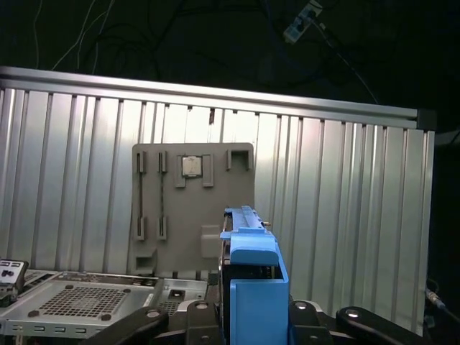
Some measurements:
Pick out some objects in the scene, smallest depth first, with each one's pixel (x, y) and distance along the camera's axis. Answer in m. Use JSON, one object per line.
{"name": "silver metal computer case", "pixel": [66, 305], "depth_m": 0.352}
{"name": "gray plastic tray", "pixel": [181, 193], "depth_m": 0.486}
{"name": "white power strip", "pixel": [301, 23], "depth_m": 1.372}

